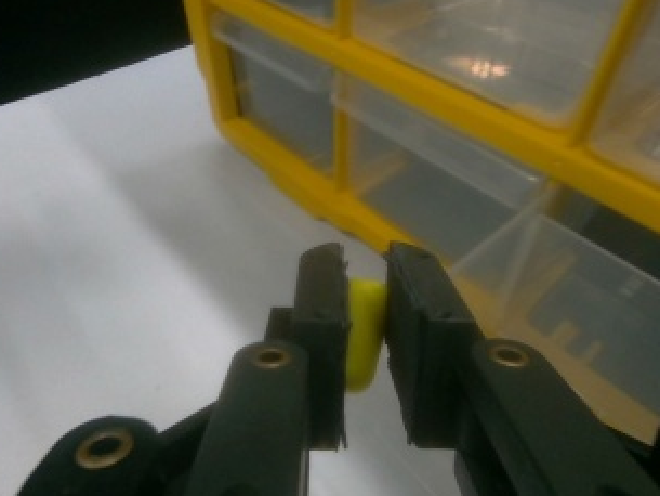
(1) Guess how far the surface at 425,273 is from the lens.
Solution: Approximately 3.5 in
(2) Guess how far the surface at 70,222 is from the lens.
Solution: Approximately 12.3 in
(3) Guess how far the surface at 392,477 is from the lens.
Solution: Approximately 8.0 in
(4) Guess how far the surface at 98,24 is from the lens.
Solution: Approximately 17.4 in
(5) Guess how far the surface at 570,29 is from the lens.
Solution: Approximately 6.1 in
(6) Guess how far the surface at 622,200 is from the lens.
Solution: Approximately 6.2 in
